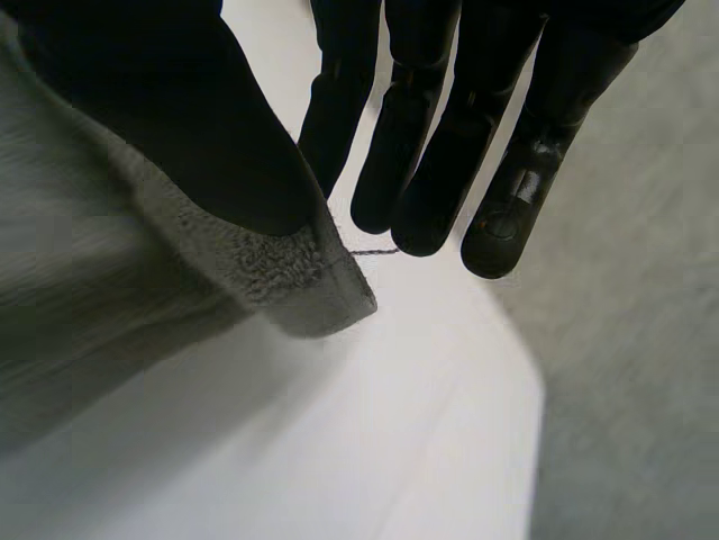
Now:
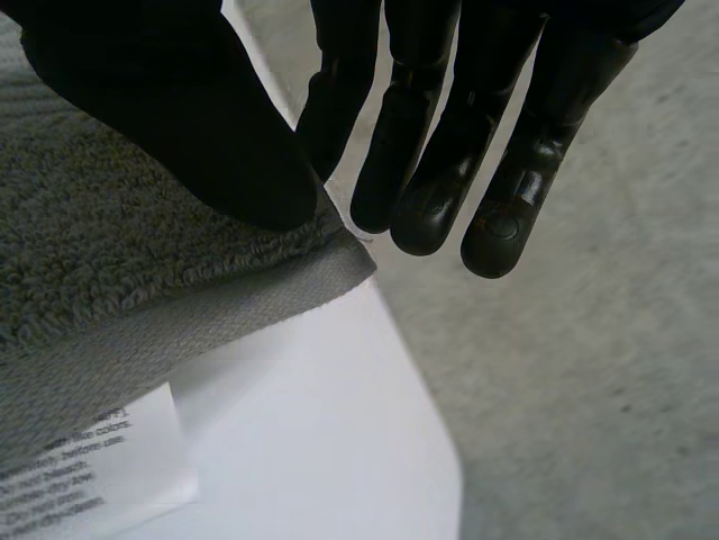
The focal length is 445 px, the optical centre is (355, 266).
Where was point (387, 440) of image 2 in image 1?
[461, 338]
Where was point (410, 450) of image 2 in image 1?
[486, 352]
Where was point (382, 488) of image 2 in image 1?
[457, 372]
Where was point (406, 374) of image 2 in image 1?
[479, 291]
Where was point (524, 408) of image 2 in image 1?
[602, 317]
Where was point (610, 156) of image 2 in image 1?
[674, 45]
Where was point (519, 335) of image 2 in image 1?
[591, 245]
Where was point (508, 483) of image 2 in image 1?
[593, 392]
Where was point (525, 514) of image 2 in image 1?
[613, 422]
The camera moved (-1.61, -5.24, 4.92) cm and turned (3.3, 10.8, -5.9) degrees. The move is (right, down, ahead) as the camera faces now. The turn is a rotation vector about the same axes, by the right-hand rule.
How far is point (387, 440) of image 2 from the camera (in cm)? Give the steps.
Same point in image 1: (461, 338)
Lens distortion: small
With the camera's turn undone = (461, 338) rotated by (-3.3, -10.8, 5.9) degrees = (367, 369)
Shift in y = 369 - 440 = -71 px
Pixels from centre = 369 - 266 = 103 px
Depth = (focal length · move down - pixels from centre · move ahead) / shift = (445 · (-5.24) - 103 · 4.92) / (-71) = (-2331.8 - 506.76) / (-71) = -2838.56 / (-71) = 40.0 cm
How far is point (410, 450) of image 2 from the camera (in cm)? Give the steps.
Same point in image 1: (486, 352)
Lens distortion: small
With the camera's turn undone = (486, 352) rotated by (-3.3, -10.8, 5.9) degrees = (389, 384)
Shift in y = 384 - 450 = -66 px
Pixels from centre = 384 - 266 = 118 px
Depth = (focal length · move down - pixels from centre · move ahead) / shift = (445 · (-5.24) - 118 · 4.92) / (-66) = (-2331.8 - 580.56) / (-66) = -2912.36 / (-66) = 44.1 cm
